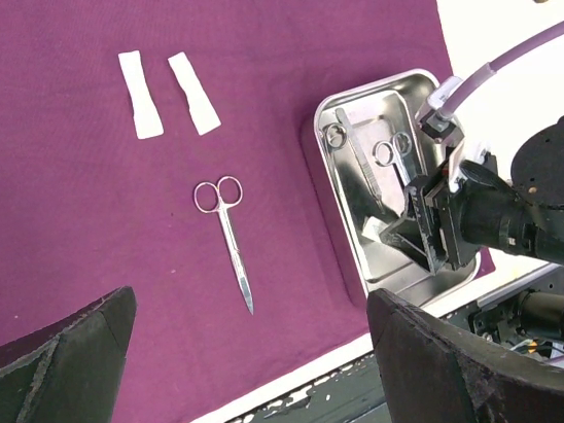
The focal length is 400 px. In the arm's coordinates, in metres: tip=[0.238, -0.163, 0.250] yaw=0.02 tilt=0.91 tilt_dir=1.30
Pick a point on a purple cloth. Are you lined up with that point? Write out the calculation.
Purple cloth: pixel (45, 210)
Going straight down, the gripper lands at: (166, 265)
Gap right in the picture ≈ -0.101 m
Gap up in the picture ≈ 0.049 m
Picture right, in the arm's axes = (cos(yaw), sin(yaw)) = (cos(0.02), sin(0.02)) = (1.000, 0.020)
Picture up, in the arm's axes = (-sin(yaw), cos(yaw)) = (-0.020, 1.000)
Move = gap right · picture right + gap up · picture up = -0.101 · (1.000, 0.020) + 0.049 · (-0.020, 1.000) = (-0.102, 0.047) m
Target = tip + move = (0.238, -0.163) + (-0.102, 0.047) = (0.136, -0.116) m
Length of the move = √((-0.102)² + 0.047²) = 0.112 m
Lined up (within 0.02 m)? 0.112 ≥ 0.02, so no
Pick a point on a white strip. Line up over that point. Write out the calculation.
White strip: pixel (204, 113)
Going straight down, the gripper lands at: (166, 265)
Gap right in the picture ≈ 0.035 m
Gap up in the picture ≈ 0.142 m
Picture right, in the arm's axes = (cos(yaw), sin(yaw)) = (cos(0.02), sin(0.02)) = (1.000, 0.020)
Picture up, in the arm's axes = (-sin(yaw), cos(yaw)) = (-0.020, 1.000)
Move = gap right · picture right + gap up · picture up = 0.035 · (1.000, 0.020) + 0.142 · (-0.020, 1.000) = (0.032, 0.143) m
Target = tip + move = (0.238, -0.163) + (0.032, 0.143) = (0.270, -0.020) m
Length of the move = √(0.032² + 0.143²) = 0.147 m
Lined up already (within 0.02 m)? 0.147 ≥ 0.02, so no
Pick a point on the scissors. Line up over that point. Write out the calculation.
Scissors: pixel (221, 206)
Going straight down, the gripper lands at: (166, 265)
Gap right in the picture ≈ 0.053 m
Gap up in the picture ≈ 0.056 m
Picture right, in the arm's axes = (cos(yaw), sin(yaw)) = (cos(0.02), sin(0.02)) = (1.000, 0.020)
Picture up, in the arm's axes = (-sin(yaw), cos(yaw)) = (-0.020, 1.000)
Move = gap right · picture right + gap up · picture up = 0.053 · (1.000, 0.020) + 0.056 · (-0.020, 1.000) = (0.052, 0.057) m
Target = tip + move = (0.238, -0.163) + (0.052, 0.057) = (0.290, -0.106) m
Length of the move = √(0.052² + 0.057²) = 0.077 m
Lined up already (within 0.02 m)? 0.077 ≥ 0.02, so no
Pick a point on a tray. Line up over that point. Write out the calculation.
Tray: pixel (380, 108)
Going straight down, the gripper lands at: (166, 265)
Gap right in the picture ≈ 0.235 m
Gap up in the picture ≈ 0.168 m
Picture right, in the arm's axes = (cos(yaw), sin(yaw)) = (cos(0.02), sin(0.02)) = (1.000, 0.020)
Picture up, in the arm's axes = (-sin(yaw), cos(yaw)) = (-0.020, 1.000)
Move = gap right · picture right + gap up · picture up = 0.235 · (1.000, 0.020) + 0.168 · (-0.020, 1.000) = (0.232, 0.173) m
Target = tip + move = (0.238, -0.163) + (0.232, 0.173) = (0.470, 0.010) m
Length of the move = √(0.232² + 0.173²) = 0.289 m
Lined up already (within 0.02 m)? 0.289 ≥ 0.02, so no
